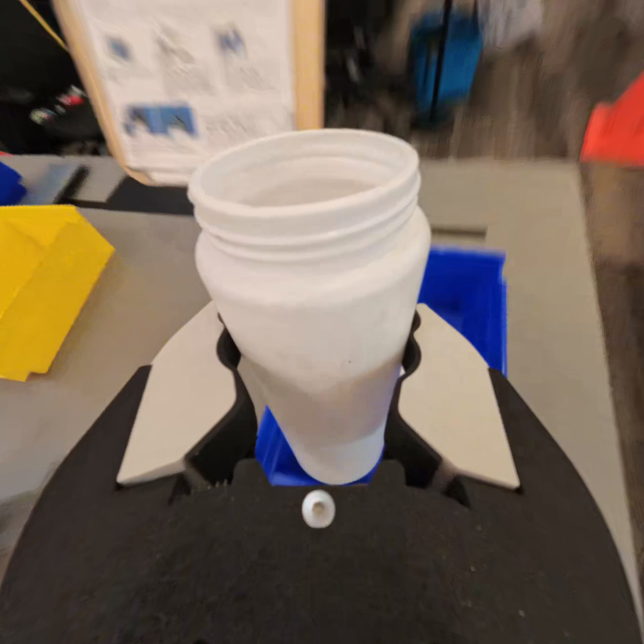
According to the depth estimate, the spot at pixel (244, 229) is 5.4 cm from the camera.
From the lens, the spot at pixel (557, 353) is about 33.8 cm away.
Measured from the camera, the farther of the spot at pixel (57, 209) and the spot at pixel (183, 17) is the spot at pixel (57, 209).
